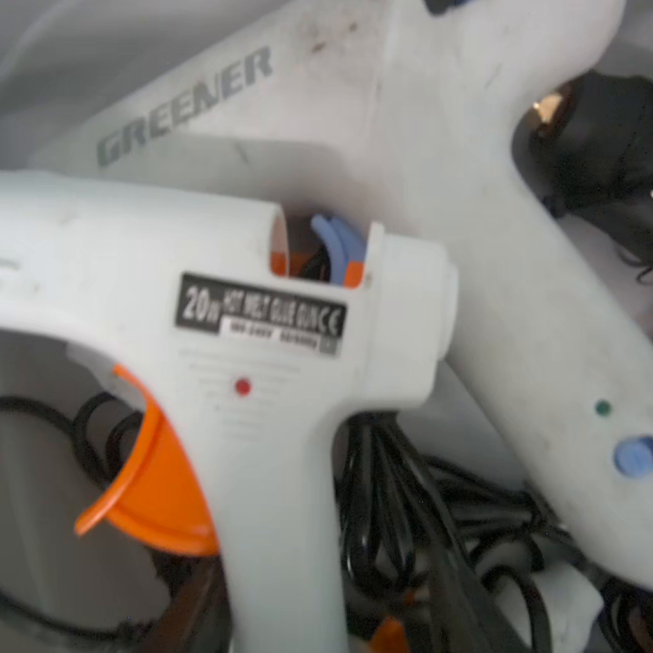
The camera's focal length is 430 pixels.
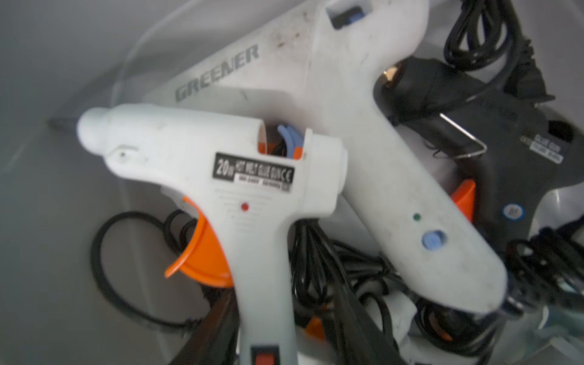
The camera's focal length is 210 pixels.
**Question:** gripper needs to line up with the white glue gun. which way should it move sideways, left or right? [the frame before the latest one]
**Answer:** left

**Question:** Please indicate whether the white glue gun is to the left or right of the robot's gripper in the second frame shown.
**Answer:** left

